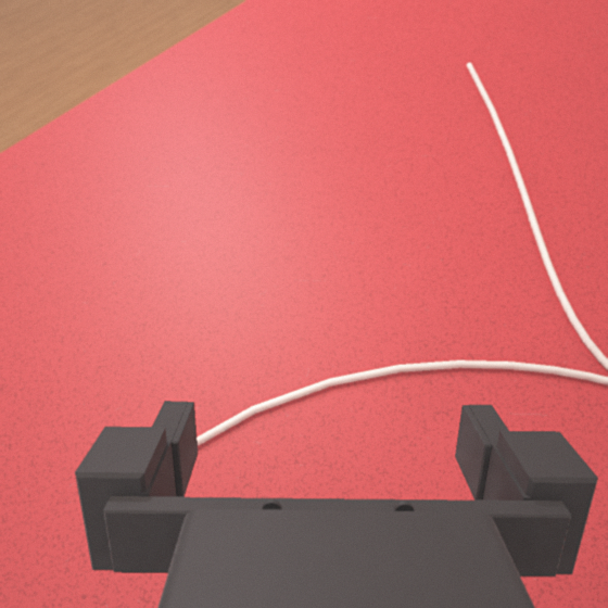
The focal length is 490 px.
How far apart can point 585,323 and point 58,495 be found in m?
0.366

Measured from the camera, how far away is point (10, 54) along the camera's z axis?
215.3 centimetres

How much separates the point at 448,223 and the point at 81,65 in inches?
86.72

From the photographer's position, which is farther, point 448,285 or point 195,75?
point 195,75

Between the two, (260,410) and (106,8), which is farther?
(106,8)

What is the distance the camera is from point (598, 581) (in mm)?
260

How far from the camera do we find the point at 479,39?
21.66 inches

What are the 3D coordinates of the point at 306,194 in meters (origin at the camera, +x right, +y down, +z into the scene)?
(0.002, -0.095, 0.427)

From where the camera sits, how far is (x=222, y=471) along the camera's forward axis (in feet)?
0.982

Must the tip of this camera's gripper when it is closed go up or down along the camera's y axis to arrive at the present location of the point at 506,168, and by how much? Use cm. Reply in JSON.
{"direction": "up", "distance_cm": 16.6}

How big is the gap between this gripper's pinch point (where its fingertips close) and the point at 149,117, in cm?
42.8

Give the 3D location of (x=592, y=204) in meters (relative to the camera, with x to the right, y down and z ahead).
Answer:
(0.240, -0.083, 0.407)

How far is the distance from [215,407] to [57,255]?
19.6 cm

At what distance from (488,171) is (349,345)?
0.217 meters

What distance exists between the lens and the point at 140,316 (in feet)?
1.195

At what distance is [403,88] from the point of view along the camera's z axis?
506 millimetres

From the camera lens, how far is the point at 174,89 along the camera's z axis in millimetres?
521

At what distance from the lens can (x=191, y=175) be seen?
17.57 inches

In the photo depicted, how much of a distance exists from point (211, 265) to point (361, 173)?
16.0 cm

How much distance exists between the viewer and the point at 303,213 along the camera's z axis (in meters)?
0.415

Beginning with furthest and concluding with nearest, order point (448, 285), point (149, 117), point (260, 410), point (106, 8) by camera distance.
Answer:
1. point (106, 8)
2. point (149, 117)
3. point (448, 285)
4. point (260, 410)

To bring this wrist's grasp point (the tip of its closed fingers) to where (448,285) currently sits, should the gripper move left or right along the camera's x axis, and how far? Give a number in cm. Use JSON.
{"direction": "right", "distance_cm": 10.1}

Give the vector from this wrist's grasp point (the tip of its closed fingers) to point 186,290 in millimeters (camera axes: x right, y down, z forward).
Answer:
(-99, -56, 197)

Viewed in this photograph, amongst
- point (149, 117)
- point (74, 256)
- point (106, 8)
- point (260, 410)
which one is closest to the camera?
point (260, 410)

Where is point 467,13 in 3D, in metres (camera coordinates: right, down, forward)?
(0.194, -0.345, 0.582)

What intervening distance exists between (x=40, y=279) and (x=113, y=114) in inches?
8.23

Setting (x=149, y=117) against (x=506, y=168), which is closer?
(x=506, y=168)
